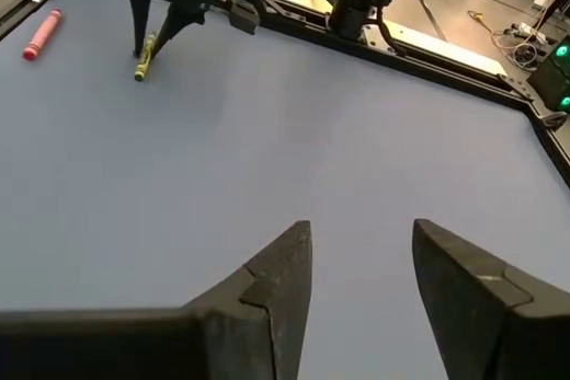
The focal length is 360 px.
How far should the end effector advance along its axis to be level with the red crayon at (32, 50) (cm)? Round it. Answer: around 25 centimetres
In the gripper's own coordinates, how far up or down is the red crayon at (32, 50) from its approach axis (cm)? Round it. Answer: 5 centimetres up
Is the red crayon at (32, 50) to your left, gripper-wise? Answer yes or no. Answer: yes
